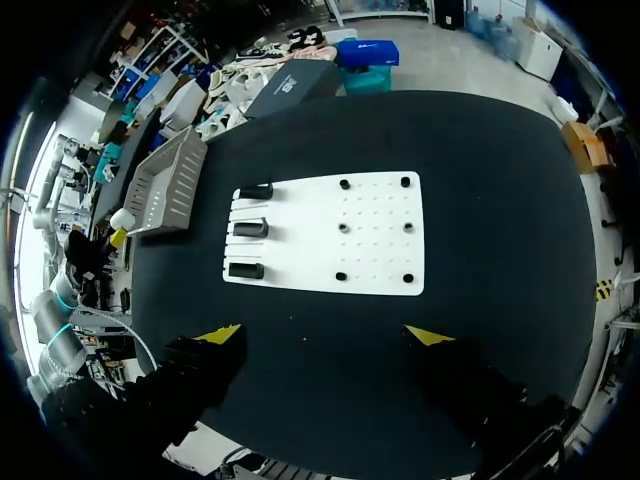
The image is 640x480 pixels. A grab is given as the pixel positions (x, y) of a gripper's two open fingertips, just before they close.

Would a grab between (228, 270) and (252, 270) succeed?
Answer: No

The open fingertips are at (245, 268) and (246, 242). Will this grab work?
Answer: No

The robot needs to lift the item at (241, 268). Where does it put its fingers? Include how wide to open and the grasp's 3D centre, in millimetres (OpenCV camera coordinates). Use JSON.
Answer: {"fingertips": [[249, 284], [250, 257]], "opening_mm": 41, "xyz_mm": [-109, 29, 297]}

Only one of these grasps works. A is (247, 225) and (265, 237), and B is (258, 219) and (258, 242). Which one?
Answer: B

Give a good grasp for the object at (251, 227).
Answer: [[256, 244], [258, 217]]

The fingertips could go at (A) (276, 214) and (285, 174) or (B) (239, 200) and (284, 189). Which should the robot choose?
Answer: B

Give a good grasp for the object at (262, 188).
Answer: [[258, 207], [262, 183]]

